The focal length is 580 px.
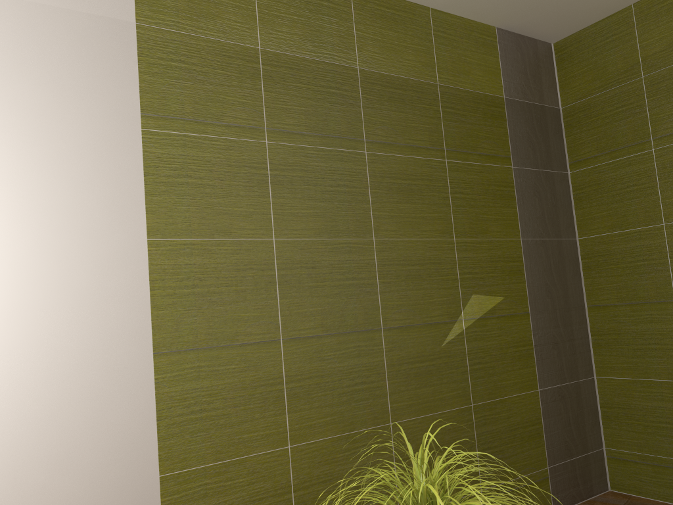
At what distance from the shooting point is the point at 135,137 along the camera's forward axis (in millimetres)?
2152

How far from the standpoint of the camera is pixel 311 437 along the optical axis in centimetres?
239

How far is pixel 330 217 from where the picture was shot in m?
2.59

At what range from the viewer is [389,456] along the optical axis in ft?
8.50

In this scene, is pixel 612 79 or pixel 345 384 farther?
pixel 612 79

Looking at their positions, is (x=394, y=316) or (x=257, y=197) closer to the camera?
(x=257, y=197)

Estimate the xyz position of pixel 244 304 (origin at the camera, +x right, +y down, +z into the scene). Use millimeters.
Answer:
(-363, 204, 2305)

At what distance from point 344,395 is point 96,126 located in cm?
145

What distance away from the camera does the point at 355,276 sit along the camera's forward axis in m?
2.62

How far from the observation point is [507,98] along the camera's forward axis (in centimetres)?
339

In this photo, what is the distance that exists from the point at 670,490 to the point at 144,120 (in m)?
3.23

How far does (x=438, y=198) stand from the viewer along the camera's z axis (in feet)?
9.73

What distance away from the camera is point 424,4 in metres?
3.09

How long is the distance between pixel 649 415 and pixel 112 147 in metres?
3.06

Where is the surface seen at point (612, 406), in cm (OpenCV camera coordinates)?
(161, 90, 341)

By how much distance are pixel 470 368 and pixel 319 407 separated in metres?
0.90

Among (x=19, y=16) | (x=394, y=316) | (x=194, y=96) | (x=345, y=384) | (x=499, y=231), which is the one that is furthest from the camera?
(x=499, y=231)

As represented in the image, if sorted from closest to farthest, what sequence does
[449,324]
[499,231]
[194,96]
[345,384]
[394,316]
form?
[194,96] → [345,384] → [394,316] → [449,324] → [499,231]

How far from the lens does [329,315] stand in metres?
2.52

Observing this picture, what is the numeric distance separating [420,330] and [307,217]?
0.79 meters

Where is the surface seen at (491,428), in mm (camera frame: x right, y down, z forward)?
(786, 893, 2961)

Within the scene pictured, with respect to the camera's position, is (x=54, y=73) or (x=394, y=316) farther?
(x=394, y=316)

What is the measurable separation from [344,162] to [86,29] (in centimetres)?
117
